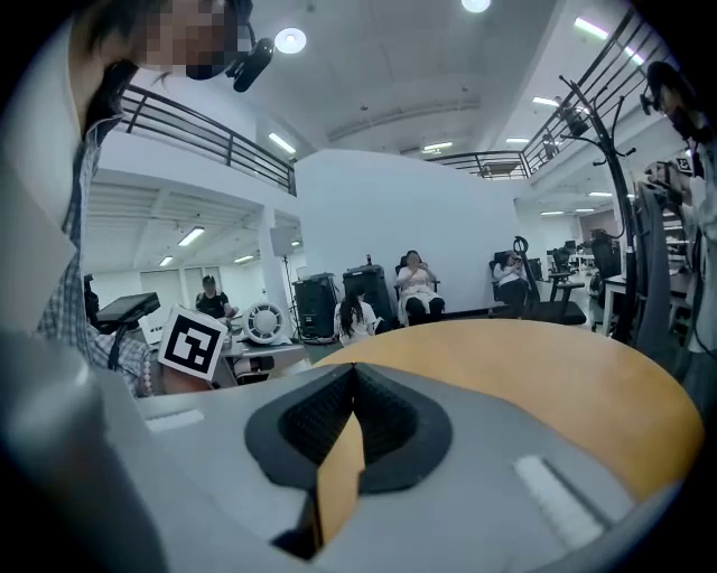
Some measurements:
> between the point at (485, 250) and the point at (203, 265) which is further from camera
point at (203, 265)
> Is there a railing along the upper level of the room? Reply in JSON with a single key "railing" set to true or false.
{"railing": true}
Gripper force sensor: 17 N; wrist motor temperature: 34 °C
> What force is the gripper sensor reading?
17 N
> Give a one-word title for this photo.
Workspace
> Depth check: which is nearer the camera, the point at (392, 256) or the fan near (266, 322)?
fan near (266, 322)
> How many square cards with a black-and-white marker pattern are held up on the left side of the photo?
There is one marker card on the left side.
